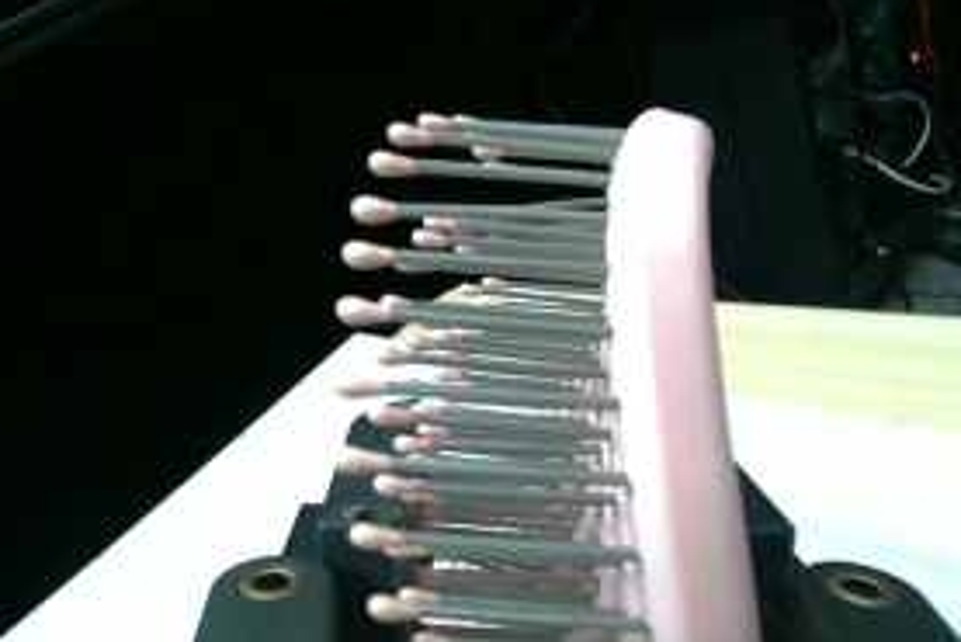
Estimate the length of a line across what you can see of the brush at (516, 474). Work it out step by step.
Physical size ≈ 3.6 cm
Opposite edges: (375, 488), (730, 453)
Size in pixels = √((730 - 375)² + (488 - 453)²) = 357 px
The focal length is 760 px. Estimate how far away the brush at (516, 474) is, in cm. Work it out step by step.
Distance = focal length × physical size / size in pixels = 760 × 3.6 / 357 = 7.7 cm
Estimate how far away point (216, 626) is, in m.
0.067
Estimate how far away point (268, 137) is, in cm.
105.0
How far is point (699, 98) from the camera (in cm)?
117.3
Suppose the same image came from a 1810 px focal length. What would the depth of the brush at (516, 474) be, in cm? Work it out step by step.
Distance = focal length × physical size / size in pixels = 1810 × 3.6 / 357 = 18.3 cm
